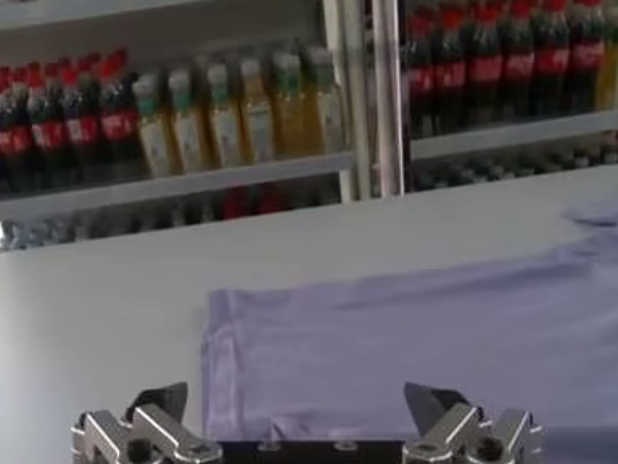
distance from camera to the spot at column 78, row 300? Use a full sentence.
=> From where the picture was taken, the spot at column 78, row 300 is about 46.1 centimetres away.
distance from camera to the spot at column 144, row 92? Use a full sentence.
=> From where the picture was taken, the spot at column 144, row 92 is about 104.9 centimetres away.
distance from camera to the spot at column 144, row 91? Use a full sentence.
=> From where the picture was taken, the spot at column 144, row 91 is about 104.9 centimetres away.
